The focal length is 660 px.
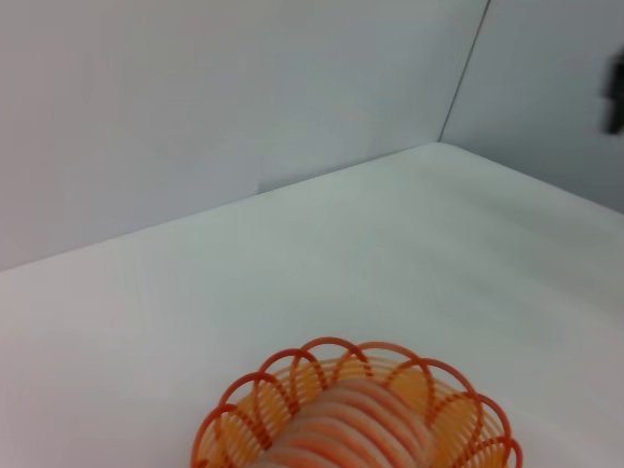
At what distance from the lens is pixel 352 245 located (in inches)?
22.55

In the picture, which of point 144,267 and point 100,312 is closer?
point 100,312

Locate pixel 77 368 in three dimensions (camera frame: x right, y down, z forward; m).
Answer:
(-0.132, 0.076, 0.368)

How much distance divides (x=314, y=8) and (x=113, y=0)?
0.205 m

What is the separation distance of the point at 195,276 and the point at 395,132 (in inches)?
15.71

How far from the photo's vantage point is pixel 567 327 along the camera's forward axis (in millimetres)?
526

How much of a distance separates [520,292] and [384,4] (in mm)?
304

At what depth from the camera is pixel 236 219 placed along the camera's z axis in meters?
0.570

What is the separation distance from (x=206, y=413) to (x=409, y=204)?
1.261 ft

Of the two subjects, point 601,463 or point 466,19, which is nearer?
point 601,463

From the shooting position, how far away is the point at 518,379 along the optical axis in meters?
0.449

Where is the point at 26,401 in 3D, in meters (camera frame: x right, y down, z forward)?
(-0.147, 0.087, 0.338)

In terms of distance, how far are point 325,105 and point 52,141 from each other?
29.6cm

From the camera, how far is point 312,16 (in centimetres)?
56.5

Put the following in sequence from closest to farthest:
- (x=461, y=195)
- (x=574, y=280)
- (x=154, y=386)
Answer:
(x=154, y=386) → (x=574, y=280) → (x=461, y=195)

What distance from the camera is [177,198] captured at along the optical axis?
536mm

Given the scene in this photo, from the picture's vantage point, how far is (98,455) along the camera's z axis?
318mm

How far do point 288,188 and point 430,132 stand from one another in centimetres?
29.5

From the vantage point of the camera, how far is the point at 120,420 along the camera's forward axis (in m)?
0.340

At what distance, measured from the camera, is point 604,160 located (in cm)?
81.7

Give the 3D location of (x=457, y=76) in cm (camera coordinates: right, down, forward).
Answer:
(18.6, -20.3, 85.7)

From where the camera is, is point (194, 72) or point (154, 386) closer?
point (154, 386)

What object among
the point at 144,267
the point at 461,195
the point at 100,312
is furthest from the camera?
the point at 461,195
